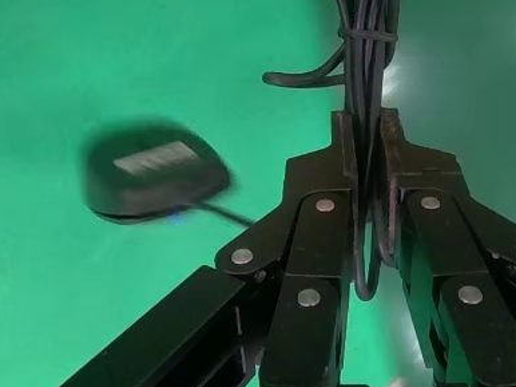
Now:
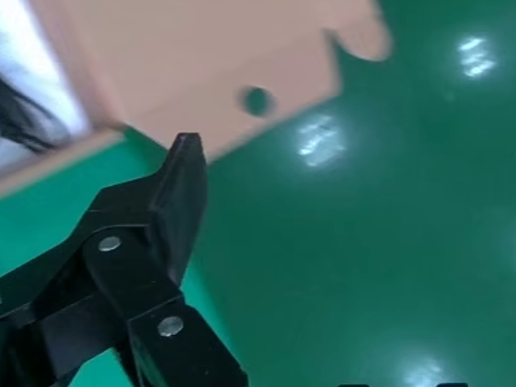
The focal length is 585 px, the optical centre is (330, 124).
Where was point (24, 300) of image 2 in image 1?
on the gripper
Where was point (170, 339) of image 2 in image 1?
on the gripper
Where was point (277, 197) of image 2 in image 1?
out of view
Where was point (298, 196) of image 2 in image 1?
out of view
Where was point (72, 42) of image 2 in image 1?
out of view
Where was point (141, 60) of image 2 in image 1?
out of view
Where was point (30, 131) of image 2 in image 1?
out of view
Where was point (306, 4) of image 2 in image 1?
out of view
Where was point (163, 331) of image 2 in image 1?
on the gripper
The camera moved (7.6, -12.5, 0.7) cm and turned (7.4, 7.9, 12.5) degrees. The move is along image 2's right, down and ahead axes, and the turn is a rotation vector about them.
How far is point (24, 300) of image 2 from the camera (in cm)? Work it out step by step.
In image 1: it moves with the camera, so can't triangulate
Estimated depth ≈ 9.5 cm
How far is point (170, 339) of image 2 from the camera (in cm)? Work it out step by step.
In image 1: it moves with the camera, so can't triangulate
Estimated depth ≈ 8.5 cm
